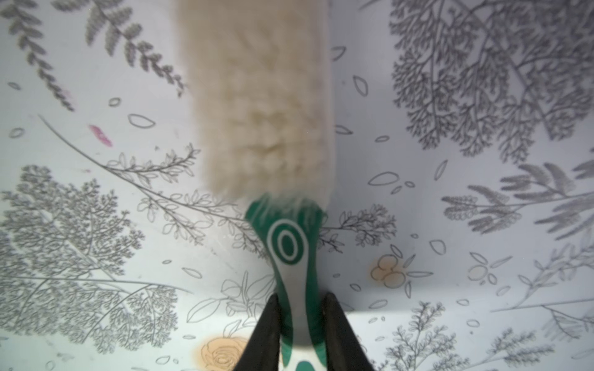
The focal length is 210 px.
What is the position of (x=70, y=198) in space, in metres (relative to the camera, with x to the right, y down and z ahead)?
(-0.089, 0.004, 0.080)

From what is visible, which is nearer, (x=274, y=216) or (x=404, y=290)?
(x=274, y=216)

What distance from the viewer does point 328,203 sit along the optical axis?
81mm

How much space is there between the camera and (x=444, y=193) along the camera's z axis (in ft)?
0.264

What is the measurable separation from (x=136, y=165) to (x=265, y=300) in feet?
0.244

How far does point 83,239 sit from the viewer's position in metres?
0.086

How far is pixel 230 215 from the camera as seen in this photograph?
0.272ft

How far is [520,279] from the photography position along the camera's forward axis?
0.309 ft

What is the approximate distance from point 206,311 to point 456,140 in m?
0.125

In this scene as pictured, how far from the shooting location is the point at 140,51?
2.55 inches

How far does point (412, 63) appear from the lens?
67mm

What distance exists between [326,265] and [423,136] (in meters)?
0.061

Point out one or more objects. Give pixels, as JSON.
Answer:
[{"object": "brush", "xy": [267, 129]}]

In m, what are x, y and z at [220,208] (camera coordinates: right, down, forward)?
(-0.031, 0.008, 0.082)

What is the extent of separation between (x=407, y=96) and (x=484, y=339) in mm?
122

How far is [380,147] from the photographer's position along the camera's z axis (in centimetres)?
7.5

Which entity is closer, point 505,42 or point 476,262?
point 505,42
